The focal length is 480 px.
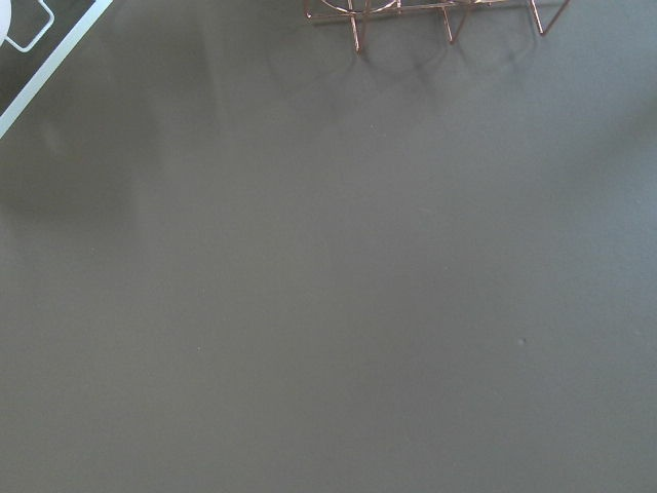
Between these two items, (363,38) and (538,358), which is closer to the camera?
(538,358)

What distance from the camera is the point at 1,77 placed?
0.415 metres

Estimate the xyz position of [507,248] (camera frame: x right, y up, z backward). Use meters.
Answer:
(0.154, 0.001, -0.413)

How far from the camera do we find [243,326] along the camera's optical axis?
15.35 inches

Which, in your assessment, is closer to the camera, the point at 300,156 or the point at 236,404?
the point at 236,404

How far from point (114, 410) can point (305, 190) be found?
234mm

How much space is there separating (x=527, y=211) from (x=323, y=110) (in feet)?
0.662

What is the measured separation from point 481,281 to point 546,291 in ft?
0.183

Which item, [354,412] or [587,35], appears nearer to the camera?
[354,412]

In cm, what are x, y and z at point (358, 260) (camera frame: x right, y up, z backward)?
(2.5, -0.9, -40.5)

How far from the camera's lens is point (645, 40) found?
1.515 feet

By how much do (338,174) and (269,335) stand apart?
0.151m

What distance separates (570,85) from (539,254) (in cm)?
16.8

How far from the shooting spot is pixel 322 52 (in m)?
0.445

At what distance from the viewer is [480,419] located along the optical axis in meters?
0.382

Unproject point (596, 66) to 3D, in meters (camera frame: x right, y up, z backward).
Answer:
(0.256, 0.175, -0.454)

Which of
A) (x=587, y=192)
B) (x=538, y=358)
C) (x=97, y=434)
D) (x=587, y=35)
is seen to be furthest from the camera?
(x=587, y=35)

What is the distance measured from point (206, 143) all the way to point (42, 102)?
0.497 feet

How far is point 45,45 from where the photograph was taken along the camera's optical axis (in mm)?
426

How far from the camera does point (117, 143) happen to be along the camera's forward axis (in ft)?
1.372

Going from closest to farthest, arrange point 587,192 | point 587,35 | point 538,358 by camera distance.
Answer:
point 538,358 → point 587,192 → point 587,35

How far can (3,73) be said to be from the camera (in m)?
0.416

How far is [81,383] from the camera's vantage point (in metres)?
0.375
